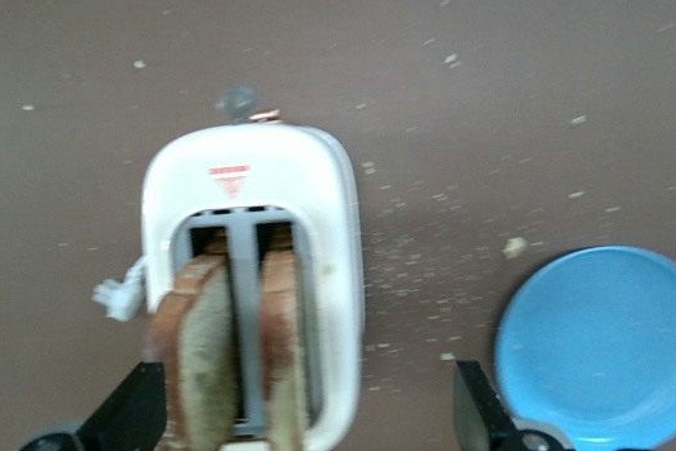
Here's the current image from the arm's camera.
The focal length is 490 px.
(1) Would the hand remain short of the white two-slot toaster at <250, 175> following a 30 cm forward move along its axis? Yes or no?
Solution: no
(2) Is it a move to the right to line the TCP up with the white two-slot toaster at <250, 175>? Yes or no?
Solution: no
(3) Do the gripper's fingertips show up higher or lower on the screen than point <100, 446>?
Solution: higher
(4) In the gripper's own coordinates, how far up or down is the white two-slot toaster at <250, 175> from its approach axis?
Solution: 5.7 cm up
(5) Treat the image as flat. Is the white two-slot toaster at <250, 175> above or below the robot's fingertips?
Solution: above
